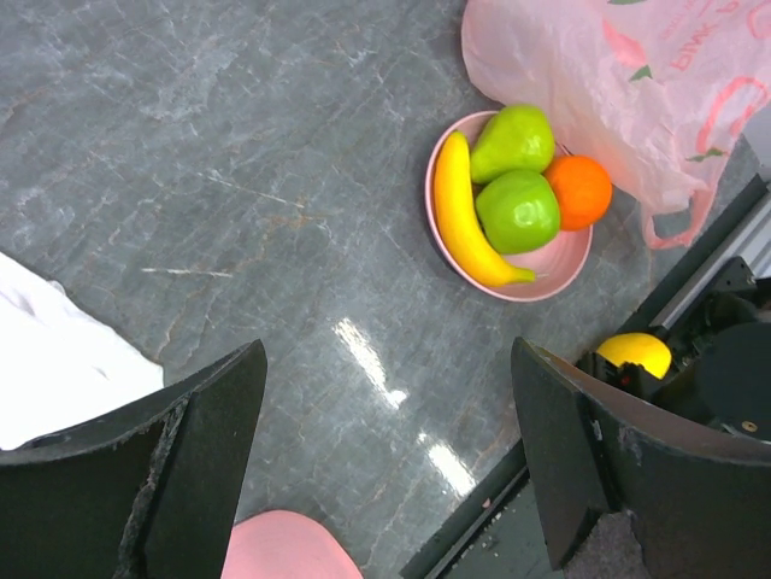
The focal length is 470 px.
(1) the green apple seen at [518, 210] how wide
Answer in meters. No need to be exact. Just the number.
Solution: 0.07
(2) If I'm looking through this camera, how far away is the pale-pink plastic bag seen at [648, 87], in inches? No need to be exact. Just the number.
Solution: 16
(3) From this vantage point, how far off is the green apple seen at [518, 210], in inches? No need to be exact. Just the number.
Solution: 17
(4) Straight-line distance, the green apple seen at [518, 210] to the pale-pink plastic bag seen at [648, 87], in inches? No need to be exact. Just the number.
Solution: 6
